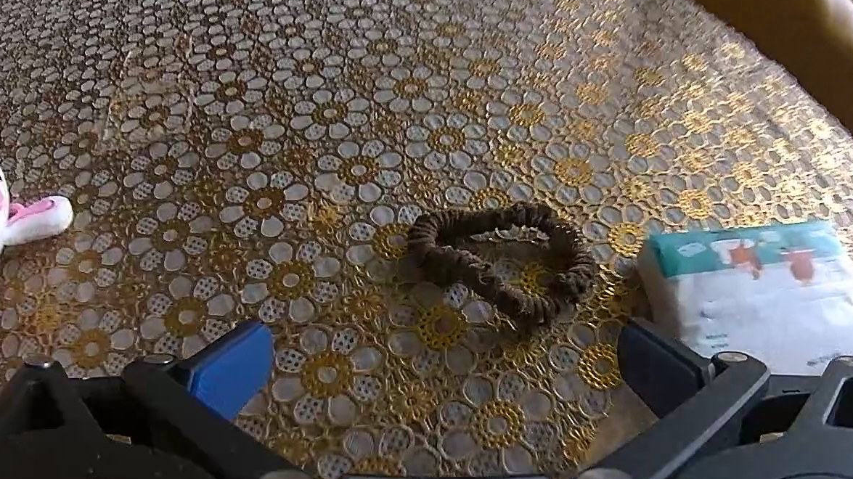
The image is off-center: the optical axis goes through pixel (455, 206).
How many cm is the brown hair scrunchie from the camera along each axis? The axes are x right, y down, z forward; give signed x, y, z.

(-0.4, 1.8, 23.4)

